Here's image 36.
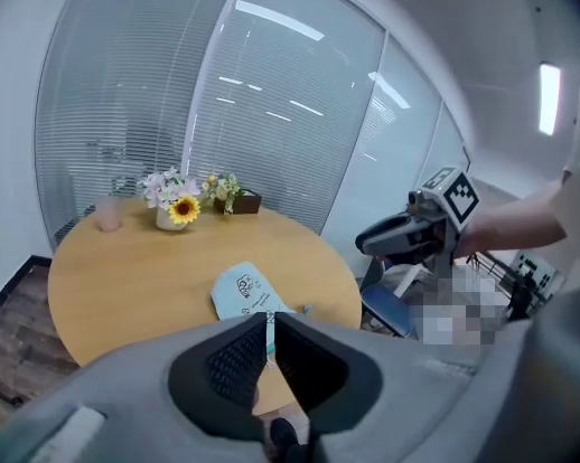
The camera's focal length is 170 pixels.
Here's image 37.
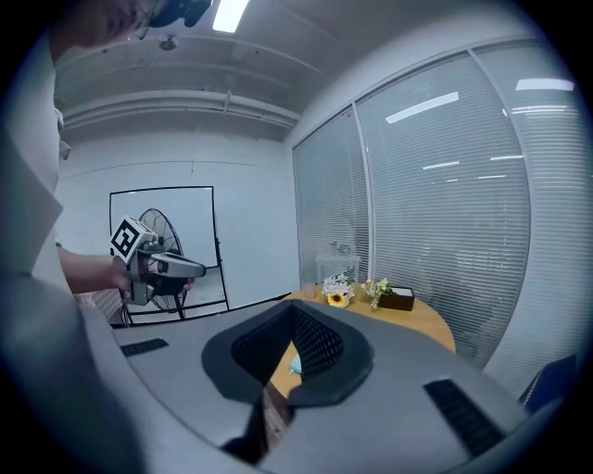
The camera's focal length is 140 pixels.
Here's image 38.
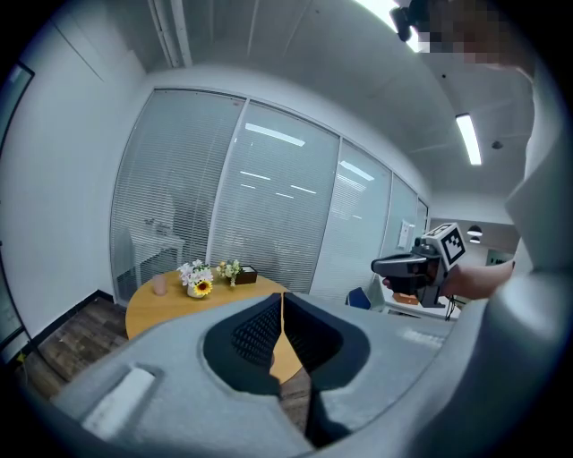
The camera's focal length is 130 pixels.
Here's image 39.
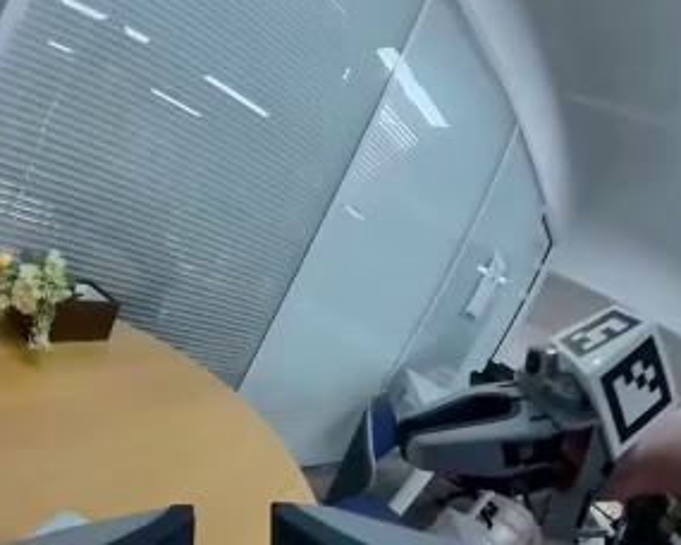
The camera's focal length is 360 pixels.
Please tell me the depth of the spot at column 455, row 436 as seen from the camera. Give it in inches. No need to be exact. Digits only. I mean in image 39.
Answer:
9
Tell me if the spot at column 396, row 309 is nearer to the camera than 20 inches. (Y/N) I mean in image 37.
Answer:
N
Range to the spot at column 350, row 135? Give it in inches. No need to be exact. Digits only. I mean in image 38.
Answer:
59
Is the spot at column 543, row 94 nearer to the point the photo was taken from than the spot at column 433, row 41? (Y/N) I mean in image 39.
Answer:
N
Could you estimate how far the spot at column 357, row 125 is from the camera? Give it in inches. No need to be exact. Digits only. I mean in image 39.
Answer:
54
